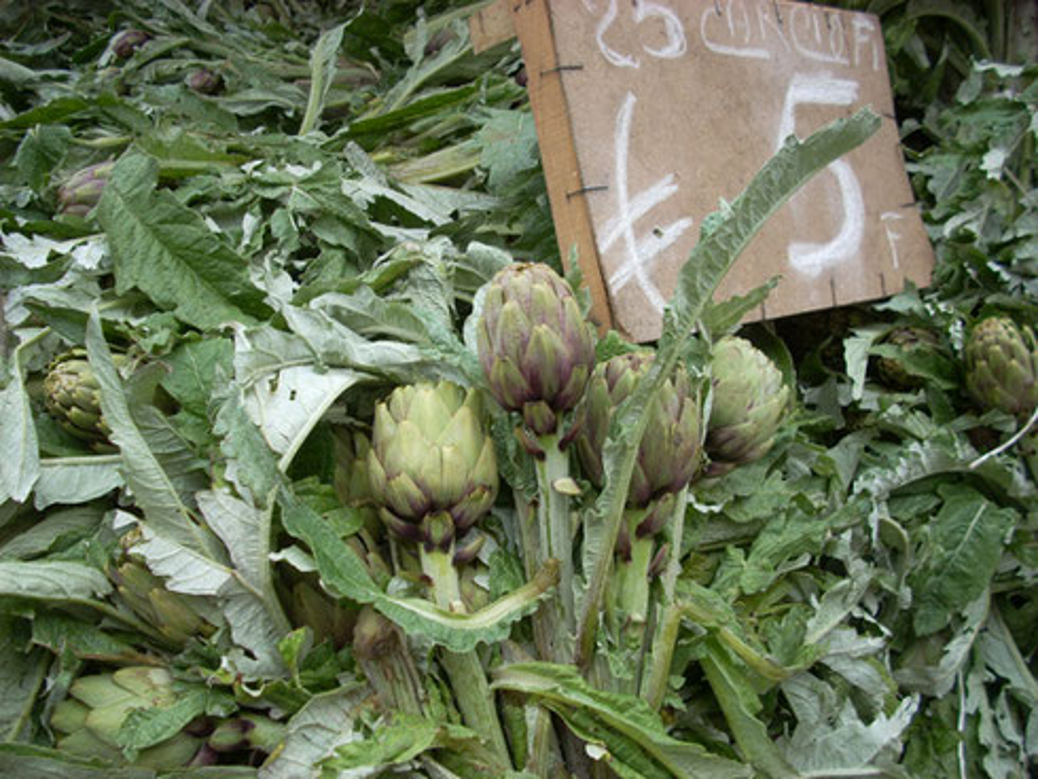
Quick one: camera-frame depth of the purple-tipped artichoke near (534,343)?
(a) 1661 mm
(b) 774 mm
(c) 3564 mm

b

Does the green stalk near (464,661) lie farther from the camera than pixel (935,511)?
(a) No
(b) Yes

a

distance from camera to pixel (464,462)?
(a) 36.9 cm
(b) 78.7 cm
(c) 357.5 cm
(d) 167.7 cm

b

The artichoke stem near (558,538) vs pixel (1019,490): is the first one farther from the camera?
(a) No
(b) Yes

a

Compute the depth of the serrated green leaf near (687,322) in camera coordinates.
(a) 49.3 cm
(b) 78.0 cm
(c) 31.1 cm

b

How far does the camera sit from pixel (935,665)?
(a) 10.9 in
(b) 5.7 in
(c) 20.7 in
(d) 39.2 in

d

